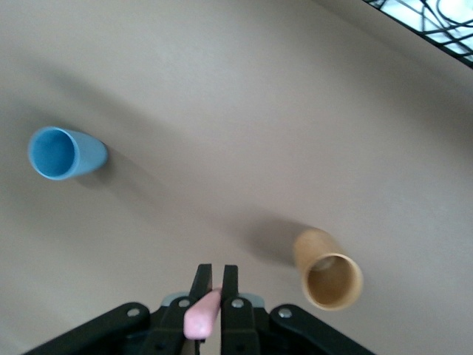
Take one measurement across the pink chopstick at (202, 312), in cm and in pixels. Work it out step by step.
Physical size ≈ 1.1 cm
Edge pixels: (189, 308), (217, 317)
Apparent size = sqrt((217 - 189)^2 + (317 - 308)^2) = 29 px
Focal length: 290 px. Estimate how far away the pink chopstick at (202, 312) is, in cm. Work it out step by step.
Distance = focal length * physical size / apparent size = 290 * 1.1 / 29 = 11.0 cm
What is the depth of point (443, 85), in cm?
47.1
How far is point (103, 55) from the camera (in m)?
0.515
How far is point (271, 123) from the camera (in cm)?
50.3
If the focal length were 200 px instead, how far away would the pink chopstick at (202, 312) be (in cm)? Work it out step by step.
Distance = focal length * physical size / apparent size = 200 * 1.1 / 29 = 7.6 cm
